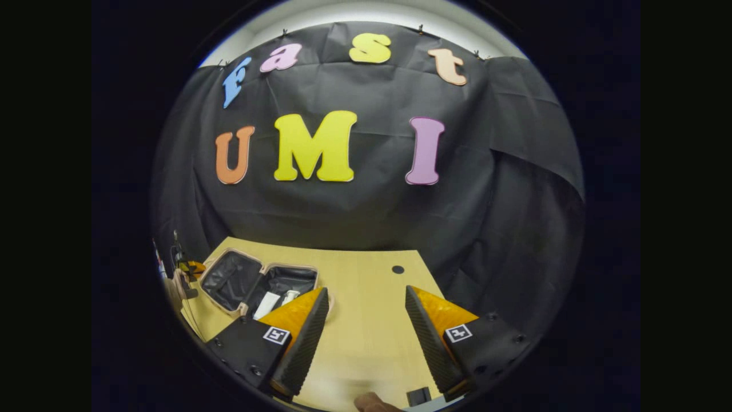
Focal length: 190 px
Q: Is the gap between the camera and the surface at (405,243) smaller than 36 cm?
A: No.
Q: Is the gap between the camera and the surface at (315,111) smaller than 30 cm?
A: No.
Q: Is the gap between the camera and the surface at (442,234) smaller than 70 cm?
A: No.
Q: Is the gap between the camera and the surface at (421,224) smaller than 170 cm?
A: Yes.
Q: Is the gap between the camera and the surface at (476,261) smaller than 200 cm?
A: Yes.
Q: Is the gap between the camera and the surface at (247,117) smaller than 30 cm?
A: No.
